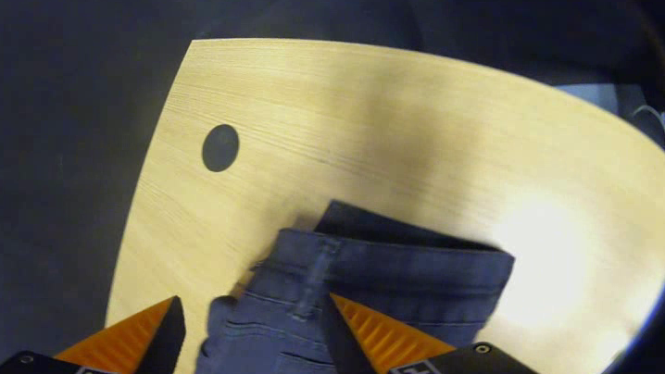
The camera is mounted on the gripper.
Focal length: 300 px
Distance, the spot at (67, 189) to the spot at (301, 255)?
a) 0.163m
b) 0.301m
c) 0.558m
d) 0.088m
b) 0.301m
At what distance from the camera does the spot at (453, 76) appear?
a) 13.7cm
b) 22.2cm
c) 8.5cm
b) 22.2cm
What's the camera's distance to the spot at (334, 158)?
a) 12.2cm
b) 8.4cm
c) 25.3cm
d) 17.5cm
c) 25.3cm
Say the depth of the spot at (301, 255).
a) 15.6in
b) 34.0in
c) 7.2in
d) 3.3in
c) 7.2in
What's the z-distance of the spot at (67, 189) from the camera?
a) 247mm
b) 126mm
a) 247mm
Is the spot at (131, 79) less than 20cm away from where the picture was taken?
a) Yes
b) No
b) No
